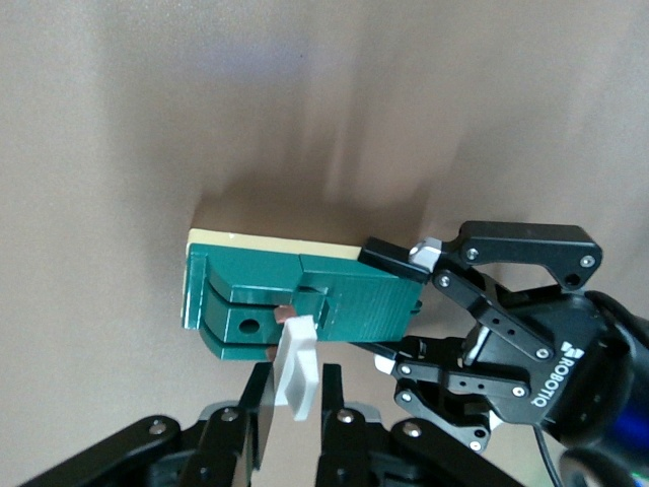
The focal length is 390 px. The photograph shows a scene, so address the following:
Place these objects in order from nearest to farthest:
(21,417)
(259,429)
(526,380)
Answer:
(259,429), (526,380), (21,417)

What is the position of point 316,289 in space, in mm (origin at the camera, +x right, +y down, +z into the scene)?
(-5, 21, 190)

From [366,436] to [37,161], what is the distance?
17.0cm

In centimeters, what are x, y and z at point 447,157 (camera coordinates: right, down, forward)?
(6.4, -4.6, 20.7)

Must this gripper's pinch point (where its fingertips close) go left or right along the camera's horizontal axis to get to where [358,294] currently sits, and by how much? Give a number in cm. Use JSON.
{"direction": "right", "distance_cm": 2.6}

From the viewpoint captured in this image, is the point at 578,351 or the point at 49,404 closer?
the point at 578,351

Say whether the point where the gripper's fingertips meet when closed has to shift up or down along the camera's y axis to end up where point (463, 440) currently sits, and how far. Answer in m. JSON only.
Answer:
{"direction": "down", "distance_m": 0.051}

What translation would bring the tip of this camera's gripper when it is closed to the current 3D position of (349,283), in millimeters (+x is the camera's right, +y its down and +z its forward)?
(22, -41, 28)

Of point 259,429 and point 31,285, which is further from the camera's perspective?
point 31,285

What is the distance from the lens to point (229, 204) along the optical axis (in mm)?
192

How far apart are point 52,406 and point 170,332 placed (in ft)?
0.267

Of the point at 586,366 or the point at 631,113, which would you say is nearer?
the point at 586,366

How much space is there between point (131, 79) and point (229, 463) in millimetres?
148

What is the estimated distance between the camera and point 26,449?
22.9cm

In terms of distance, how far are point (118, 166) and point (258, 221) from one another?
6.7 cm

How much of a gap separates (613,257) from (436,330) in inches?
5.27

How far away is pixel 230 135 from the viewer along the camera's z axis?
17.7cm

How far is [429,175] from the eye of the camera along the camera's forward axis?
0.209 metres

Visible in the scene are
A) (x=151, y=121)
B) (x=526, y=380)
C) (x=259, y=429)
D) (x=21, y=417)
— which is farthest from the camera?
(x=21, y=417)

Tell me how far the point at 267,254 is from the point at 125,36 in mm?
106

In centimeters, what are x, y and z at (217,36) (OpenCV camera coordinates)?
(-4.5, -8.5, 15.9)

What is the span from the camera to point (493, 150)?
0.211 meters

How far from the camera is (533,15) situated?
184 millimetres

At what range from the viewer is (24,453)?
0.753ft

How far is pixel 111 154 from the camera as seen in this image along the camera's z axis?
6.67 inches

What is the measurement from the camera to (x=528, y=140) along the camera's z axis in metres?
0.213

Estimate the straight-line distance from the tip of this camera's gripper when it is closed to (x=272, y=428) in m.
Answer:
0.126
